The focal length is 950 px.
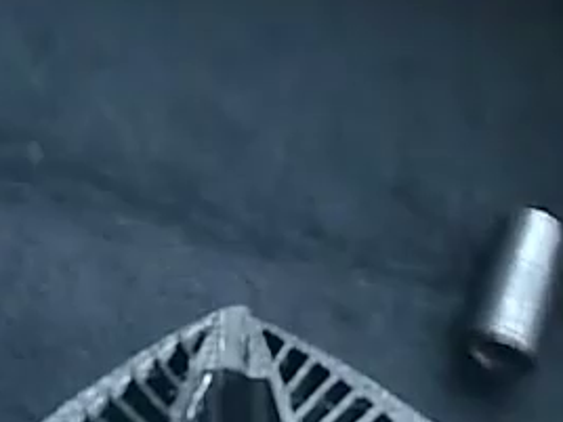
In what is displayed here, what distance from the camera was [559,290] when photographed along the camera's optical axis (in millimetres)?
238

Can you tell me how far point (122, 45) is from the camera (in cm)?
24.0

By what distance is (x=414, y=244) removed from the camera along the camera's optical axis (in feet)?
0.764

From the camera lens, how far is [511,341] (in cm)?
21.4

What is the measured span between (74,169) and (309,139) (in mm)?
59

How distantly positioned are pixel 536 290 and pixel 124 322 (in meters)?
0.095

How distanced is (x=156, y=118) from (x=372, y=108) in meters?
0.058

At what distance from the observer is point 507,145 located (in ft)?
0.847

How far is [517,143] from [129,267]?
0.376 ft

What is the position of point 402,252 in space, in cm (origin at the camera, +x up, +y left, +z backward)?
(-1.0, -2.9, -23.0)

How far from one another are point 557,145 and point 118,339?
0.135 metres

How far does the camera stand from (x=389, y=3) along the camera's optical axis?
27.4 cm

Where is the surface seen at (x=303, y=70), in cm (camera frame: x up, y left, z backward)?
(3.7, -0.6, -25.2)

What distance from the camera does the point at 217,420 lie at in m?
0.116

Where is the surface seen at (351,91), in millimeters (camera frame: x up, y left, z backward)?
(32, -19, -253)

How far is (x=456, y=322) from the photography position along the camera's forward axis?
22.4cm

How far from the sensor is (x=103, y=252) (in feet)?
0.688

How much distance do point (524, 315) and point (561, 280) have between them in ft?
0.092
